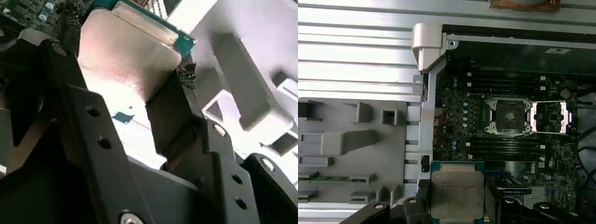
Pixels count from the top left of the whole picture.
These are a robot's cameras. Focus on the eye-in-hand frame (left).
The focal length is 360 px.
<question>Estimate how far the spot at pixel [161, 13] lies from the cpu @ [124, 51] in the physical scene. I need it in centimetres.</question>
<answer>13.8 centimetres</answer>
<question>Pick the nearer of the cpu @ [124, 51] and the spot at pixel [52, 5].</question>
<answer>The cpu @ [124, 51]</answer>
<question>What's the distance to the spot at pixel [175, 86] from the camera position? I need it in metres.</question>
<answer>0.147 metres</answer>
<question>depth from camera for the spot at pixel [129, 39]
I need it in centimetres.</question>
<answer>13.8 centimetres</answer>
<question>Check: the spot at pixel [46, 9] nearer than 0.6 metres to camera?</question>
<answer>Yes</answer>
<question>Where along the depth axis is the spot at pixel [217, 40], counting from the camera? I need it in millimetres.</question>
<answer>398 millimetres</answer>
